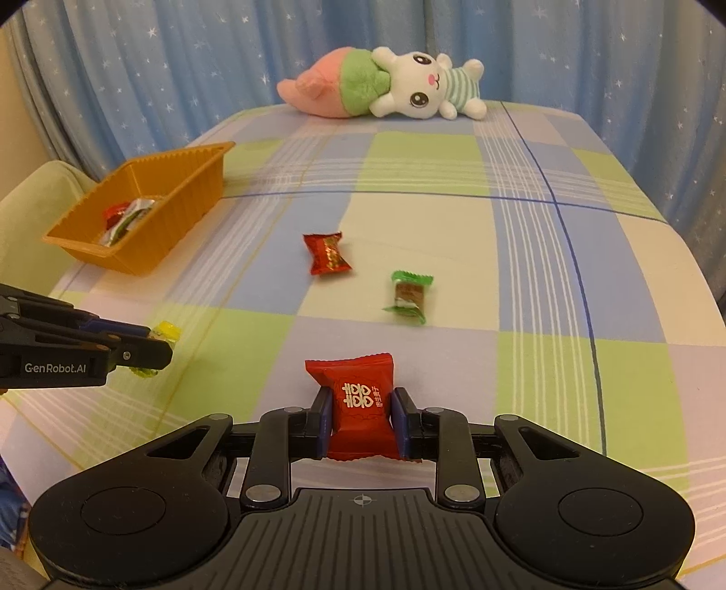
What is the depth value of pixel (356, 174), in cm? Return JSON.
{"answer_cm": 38.4}
Depth of the orange tray seen at (181, 213) from the viewer, in cm? Return JSON.
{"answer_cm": 33.0}
For this image, is the camera closer to the yellow candy seen at (166, 330) or not, when compared with the red candy seen at (358, 376)? Return JSON.
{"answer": false}
Is pixel (330, 66) nearer to the point the photo was taken from than pixel (101, 413)? Return JSON.
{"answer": false}
Give me the range from the camera to pixel (577, 161). I need it in cm. Return JSON.
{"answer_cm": 36.7}
From where this photo was taken, how far away is pixel (158, 497), in cm? Return JSON.
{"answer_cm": 4.9}
Tell me the distance from the viewpoint to pixel (183, 398). I need it in cm. Return JSON.
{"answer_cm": 21.8}
